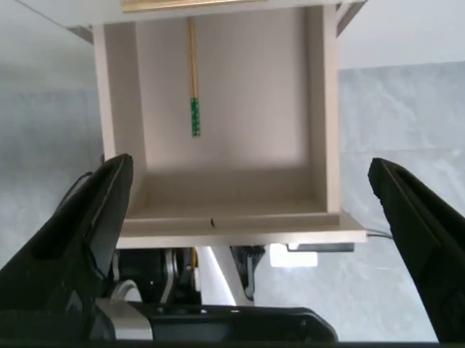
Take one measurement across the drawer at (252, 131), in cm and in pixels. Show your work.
Real size: about 35.2 cm
Edge pixels: (104, 145), (337, 123)
Size in pixels = sqrt((337 - 104)^2 + (145 - 123)^2) = 234 px
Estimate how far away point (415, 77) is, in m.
0.907
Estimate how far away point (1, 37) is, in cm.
43.3
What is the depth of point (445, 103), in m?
0.909
